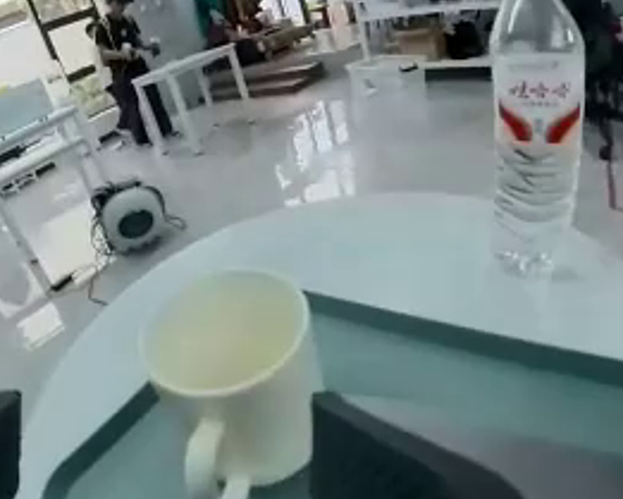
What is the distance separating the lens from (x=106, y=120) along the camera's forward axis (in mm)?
4123

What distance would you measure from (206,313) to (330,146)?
2387 mm

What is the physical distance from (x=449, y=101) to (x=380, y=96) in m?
0.634

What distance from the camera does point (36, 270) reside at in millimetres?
1675

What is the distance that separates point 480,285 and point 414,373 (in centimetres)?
9.9

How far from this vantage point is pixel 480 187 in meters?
1.756

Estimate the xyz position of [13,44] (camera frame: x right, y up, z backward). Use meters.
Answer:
(-3.536, 2.700, -3.055)

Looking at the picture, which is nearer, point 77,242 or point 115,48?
point 77,242

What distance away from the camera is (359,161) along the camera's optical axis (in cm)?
220.3

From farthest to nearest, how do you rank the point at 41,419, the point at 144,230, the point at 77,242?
the point at 77,242 → the point at 144,230 → the point at 41,419

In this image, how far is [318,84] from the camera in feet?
12.735

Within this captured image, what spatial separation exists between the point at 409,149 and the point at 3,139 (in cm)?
237.5

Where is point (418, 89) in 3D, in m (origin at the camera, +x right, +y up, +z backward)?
(0.914, 1.225, -2.910)

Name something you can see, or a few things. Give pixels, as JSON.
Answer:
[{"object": "cup", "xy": [235, 371]}, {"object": "tray", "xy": [545, 383]}]

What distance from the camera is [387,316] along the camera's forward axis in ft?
0.903

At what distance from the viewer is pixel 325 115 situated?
118.45 inches

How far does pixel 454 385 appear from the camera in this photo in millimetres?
232

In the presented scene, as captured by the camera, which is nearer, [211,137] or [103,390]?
[103,390]
